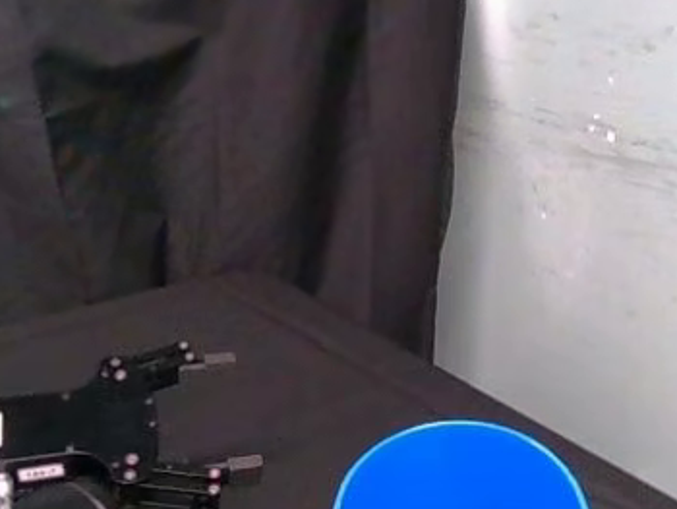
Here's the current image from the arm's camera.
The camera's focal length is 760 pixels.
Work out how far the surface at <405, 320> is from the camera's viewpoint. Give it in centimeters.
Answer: About 94.8 cm.
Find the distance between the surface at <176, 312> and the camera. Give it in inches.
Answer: Roughly 32.9 in from the viewpoint.
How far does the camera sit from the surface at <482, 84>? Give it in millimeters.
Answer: 961 mm from the camera.
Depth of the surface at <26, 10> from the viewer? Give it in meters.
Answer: I'd say 0.741 m.
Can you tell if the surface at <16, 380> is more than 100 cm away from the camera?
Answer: Nope.
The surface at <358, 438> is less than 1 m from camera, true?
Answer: Yep.
